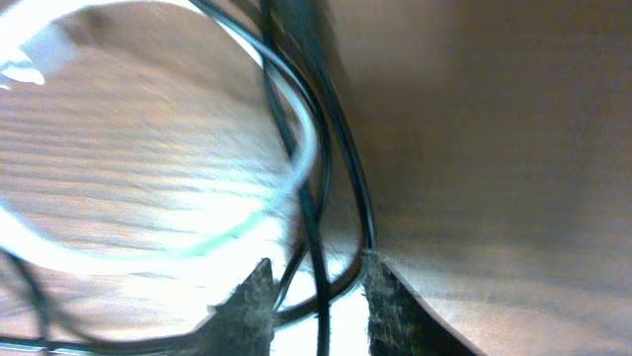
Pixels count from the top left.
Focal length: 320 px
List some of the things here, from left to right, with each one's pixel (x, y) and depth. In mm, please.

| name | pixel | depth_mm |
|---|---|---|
| white cable | [25, 19] | 107 |
| white plastic connector | [51, 47] | 108 |

